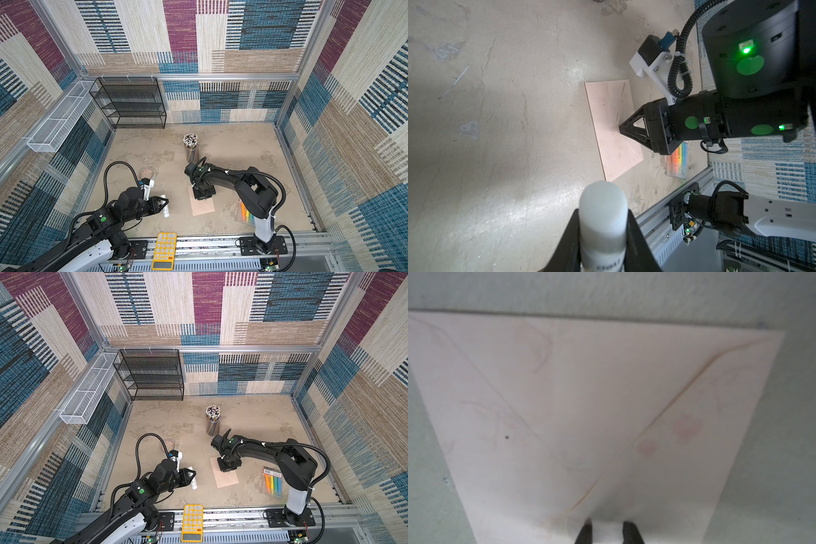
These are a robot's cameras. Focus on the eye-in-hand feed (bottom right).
[request] How much higher or lower than the tool line is the envelope @ [573, 397], as seen by the wrist camera?
[reply] Up by 2.6 inches.
[request] Tell me whether the envelope @ [573, 397] is left or right of the end effector.
[reply] Left.
